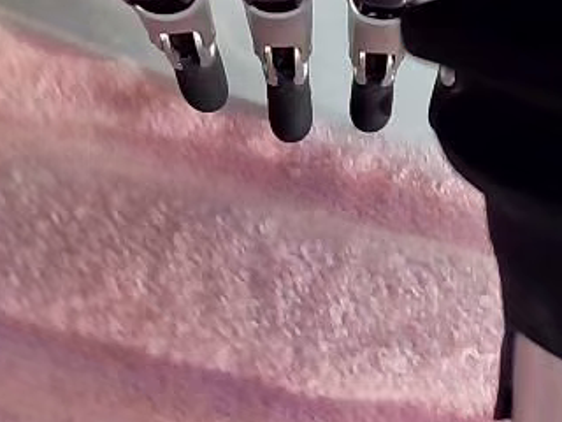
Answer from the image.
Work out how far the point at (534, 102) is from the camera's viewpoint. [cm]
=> 6.0 cm
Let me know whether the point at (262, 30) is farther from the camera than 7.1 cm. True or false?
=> True
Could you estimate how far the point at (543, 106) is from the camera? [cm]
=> 5.9 cm
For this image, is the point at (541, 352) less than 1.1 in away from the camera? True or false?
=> False
